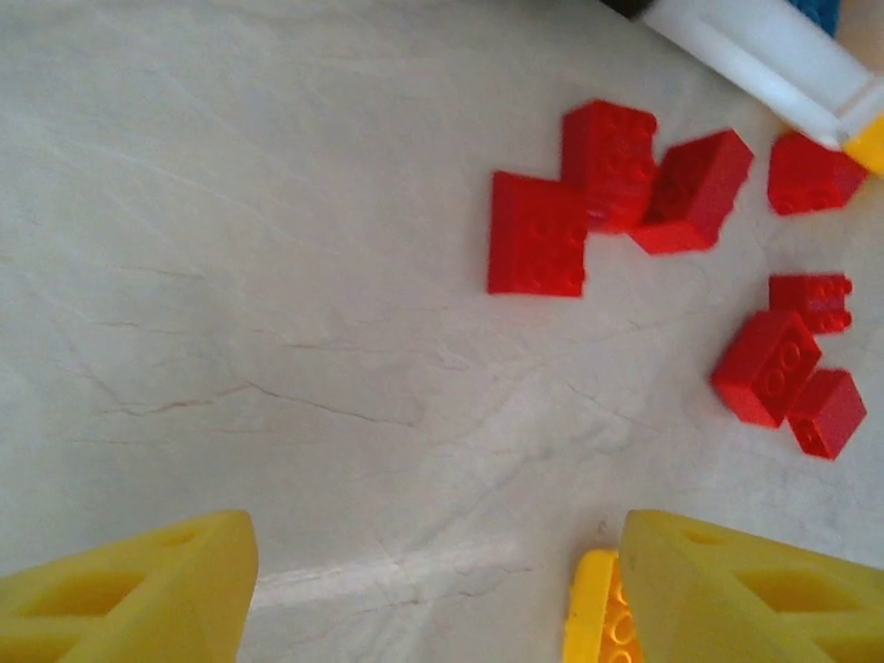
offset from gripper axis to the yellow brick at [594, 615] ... Right by 6.4 centimetres; down by 12.4 centimetres.
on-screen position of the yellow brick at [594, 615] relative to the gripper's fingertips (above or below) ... Below.
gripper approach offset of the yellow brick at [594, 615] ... 7.6 centimetres.
